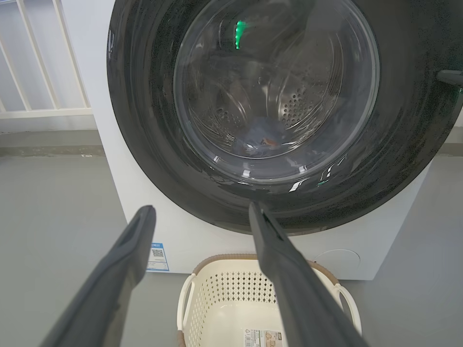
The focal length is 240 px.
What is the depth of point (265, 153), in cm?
41.7
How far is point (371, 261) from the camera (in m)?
0.501
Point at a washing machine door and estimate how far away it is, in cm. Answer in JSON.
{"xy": [142, 120], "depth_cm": 36.2}
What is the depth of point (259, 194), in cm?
41.0
